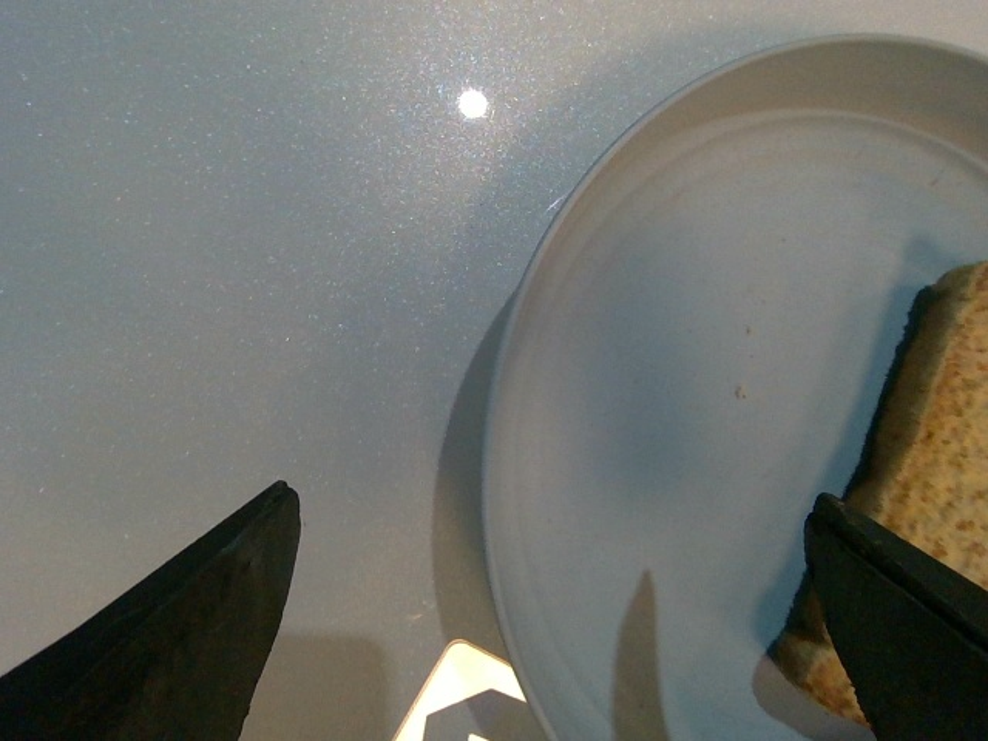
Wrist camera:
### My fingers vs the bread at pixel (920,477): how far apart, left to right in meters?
Right: 0.088 metres.

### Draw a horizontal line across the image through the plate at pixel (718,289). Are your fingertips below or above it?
Below.

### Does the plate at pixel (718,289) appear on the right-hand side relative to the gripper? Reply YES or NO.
YES.

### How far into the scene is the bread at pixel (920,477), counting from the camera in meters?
About 0.139 metres.

